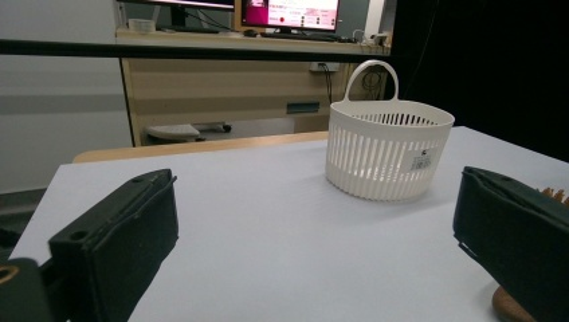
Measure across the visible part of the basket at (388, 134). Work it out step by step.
Actual size ~ 14.1 cm
Edge pixels: (331, 114), (440, 155)
Size in the image = sqrt((440 - 331)**2 + (155 - 114)**2) = 116 px
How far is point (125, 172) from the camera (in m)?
0.383
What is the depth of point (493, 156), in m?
0.528
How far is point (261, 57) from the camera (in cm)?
116.0
